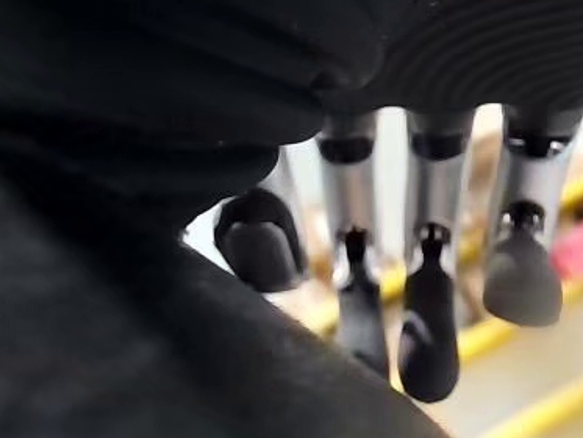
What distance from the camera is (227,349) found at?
0.256ft

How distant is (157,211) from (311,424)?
47 mm

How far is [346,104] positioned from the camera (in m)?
0.103

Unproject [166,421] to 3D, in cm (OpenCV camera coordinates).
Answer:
(-1.7, 2.8, 6.5)

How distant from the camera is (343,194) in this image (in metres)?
0.127

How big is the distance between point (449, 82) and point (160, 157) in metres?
0.053

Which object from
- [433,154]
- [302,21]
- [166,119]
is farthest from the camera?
[433,154]

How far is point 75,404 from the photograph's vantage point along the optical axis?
0.207 feet

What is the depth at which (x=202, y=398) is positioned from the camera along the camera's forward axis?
0.069 meters

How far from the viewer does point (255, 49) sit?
6.8cm

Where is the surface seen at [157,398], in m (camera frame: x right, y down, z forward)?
(-0.019, 0.025, 0.067)

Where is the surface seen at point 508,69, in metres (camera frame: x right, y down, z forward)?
(0.037, -0.025, 0.081)

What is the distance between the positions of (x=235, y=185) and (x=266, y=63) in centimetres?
2.4

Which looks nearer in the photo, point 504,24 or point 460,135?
point 504,24

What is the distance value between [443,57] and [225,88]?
36 millimetres

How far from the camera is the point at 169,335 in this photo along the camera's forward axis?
7.6 centimetres

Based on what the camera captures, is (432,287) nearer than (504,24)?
No

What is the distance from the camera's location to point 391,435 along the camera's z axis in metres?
0.075

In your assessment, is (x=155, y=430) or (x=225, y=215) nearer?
(x=155, y=430)

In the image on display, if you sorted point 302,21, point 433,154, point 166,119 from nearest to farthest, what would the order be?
point 302,21 < point 166,119 < point 433,154

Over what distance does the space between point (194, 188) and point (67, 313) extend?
2.8 cm

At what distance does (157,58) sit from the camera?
81 millimetres

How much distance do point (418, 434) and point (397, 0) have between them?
0.069 m
